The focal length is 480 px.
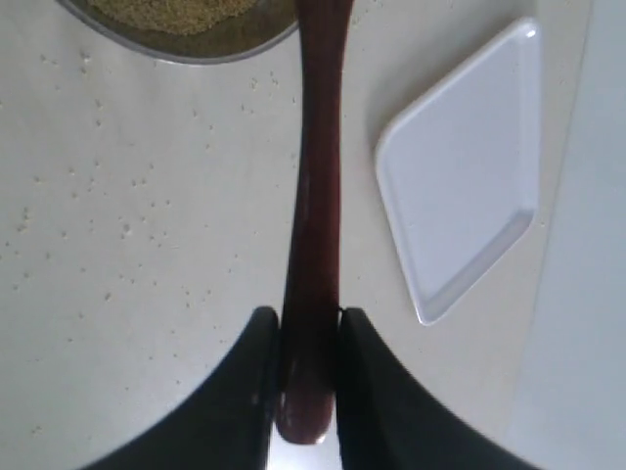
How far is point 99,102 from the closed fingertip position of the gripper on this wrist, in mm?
171

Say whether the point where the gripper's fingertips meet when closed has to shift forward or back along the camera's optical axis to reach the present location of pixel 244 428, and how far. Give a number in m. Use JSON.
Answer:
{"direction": "back", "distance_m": 0.051}

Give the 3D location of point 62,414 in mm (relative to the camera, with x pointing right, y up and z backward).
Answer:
(-148, -119, -290)

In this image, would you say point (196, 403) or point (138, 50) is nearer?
point (196, 403)

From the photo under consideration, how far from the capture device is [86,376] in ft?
0.950

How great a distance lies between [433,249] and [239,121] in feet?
0.867

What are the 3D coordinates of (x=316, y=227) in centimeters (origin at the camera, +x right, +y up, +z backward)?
(0.1, -0.3, -10.8)

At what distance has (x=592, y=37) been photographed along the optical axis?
0.479 m

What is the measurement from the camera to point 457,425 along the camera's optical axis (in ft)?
0.235

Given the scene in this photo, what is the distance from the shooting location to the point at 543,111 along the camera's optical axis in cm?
49.1

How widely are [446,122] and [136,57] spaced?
0.839ft

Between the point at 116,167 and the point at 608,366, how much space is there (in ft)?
2.226

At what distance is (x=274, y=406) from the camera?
0.101m

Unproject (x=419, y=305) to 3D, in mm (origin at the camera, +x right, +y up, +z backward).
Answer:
(109, -91, -485)

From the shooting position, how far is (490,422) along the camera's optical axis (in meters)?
0.827

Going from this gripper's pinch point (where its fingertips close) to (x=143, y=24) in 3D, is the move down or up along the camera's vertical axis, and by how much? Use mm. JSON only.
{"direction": "up", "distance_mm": 106}

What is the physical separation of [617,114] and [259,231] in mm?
401

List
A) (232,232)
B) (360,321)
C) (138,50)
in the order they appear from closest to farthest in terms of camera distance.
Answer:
(360,321)
(138,50)
(232,232)

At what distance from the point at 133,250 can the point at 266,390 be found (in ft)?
0.692

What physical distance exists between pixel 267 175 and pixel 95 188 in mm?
104

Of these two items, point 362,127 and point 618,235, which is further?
point 618,235

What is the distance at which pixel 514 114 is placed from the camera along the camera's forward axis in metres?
0.456

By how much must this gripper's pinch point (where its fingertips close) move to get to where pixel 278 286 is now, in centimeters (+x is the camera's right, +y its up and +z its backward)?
(-2.4, -2.1, -24.0)

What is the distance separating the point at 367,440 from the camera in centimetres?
7.3

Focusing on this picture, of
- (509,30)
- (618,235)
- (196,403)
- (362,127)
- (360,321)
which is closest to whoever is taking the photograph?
(196,403)

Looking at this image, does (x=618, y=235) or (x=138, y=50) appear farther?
(x=618, y=235)

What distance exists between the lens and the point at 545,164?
0.543 m
